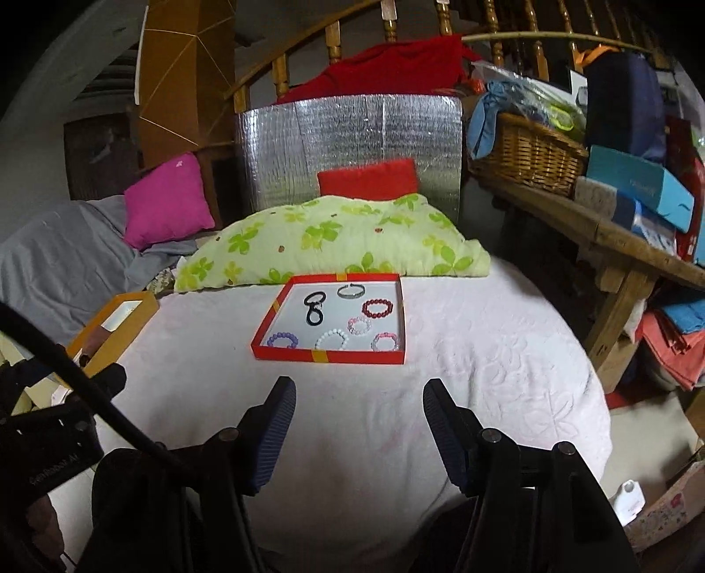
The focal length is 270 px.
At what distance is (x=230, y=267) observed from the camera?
67.5 cm

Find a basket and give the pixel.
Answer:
[528, 154]

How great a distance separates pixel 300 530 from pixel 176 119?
139.0cm

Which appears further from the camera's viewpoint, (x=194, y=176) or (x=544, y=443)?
(x=194, y=176)

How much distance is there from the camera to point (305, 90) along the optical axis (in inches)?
33.55

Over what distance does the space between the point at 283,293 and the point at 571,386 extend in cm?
62.9

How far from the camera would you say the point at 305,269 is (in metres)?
0.667

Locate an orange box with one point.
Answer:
(116, 335)

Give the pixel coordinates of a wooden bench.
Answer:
[617, 247]

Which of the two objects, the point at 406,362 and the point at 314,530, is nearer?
the point at 314,530

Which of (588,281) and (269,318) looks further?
(588,281)

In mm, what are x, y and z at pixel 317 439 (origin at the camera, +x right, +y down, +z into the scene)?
(-54, 173, 332)

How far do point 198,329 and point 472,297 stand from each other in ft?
2.094

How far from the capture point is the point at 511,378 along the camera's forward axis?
38.9cm

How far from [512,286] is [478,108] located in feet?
1.751

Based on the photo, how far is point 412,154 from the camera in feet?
3.255

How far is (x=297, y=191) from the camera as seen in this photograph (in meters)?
1.144

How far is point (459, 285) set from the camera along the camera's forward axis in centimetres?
63.8

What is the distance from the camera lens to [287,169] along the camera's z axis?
3.558 feet

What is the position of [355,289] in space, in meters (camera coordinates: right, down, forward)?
(-0.004, -0.049, 0.628)

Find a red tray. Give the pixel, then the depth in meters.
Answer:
(328, 355), 0.434 meters
